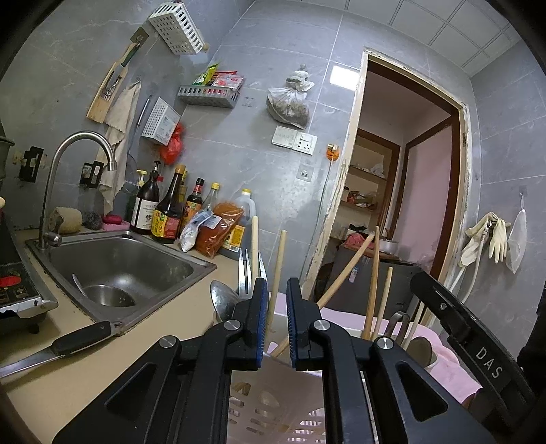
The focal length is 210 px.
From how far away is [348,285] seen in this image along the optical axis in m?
1.272

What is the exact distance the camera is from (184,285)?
393mm

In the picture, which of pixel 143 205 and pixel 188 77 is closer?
pixel 143 205

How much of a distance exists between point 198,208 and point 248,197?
203 millimetres

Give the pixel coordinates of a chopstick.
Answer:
[277,273]

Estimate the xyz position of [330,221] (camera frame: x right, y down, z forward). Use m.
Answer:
(0.226, -0.034, 0.817)

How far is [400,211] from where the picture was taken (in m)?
1.785

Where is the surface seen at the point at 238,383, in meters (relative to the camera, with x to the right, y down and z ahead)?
(-0.022, 0.097, 0.106)

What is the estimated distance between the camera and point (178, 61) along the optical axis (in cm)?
58.9

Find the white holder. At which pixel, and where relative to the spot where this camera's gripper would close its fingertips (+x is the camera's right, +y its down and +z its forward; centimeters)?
[273,403], offset (0.0, 7.5, -3.1)

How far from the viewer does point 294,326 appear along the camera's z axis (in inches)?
3.18

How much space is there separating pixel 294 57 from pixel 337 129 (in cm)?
45.7

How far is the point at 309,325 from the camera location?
0.265ft

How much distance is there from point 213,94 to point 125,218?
0.595 metres

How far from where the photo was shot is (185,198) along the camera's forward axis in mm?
795

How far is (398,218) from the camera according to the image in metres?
1.790

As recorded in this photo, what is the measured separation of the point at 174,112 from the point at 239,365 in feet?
2.829

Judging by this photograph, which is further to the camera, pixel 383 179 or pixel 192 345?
pixel 383 179

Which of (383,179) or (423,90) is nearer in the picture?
(423,90)
